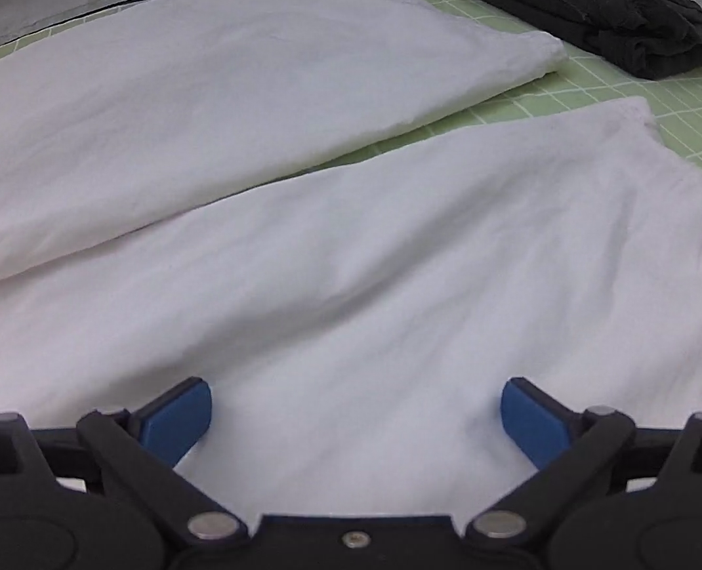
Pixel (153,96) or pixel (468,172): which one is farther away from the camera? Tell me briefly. Pixel (153,96) sits farther back.
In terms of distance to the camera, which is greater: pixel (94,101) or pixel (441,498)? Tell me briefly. Pixel (94,101) is the farther one.
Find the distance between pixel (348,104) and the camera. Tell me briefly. It's roughly 254mm from the lens.
